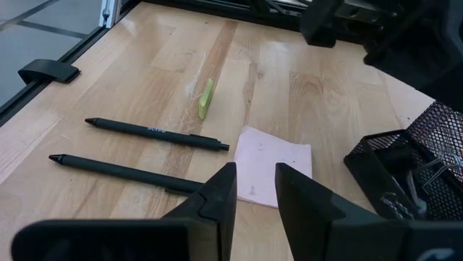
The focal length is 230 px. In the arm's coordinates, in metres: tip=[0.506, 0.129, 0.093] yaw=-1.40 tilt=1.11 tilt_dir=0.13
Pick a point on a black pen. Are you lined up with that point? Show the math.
Black pen: at (192, 140)
Spot straight below the gripper: (234, 240)
Error right in the picture ≈ -0.043 m
Error up in the picture ≈ 0.089 m
Picture right, in the arm's axes = (cos(yaw), sin(yaw)) = (cos(-1.40), sin(-1.40)) = (0.170, -0.985)
Picture up, in the arm's axes = (-sin(yaw), cos(yaw)) = (0.985, 0.170)
Move = error right · picture right + error up · picture up = -0.043 · (0.170, -0.985) + 0.089 · (0.985, 0.170) = (0.080, 0.057) m
New position = tip + move = (0.506, 0.129) + (0.080, 0.057) = (0.586, 0.186) m
Distance to move = √(0.080² + 0.057²) = 0.098 m
Lined up (within 0.02 m)? 0.098 ≥ 0.02, so no
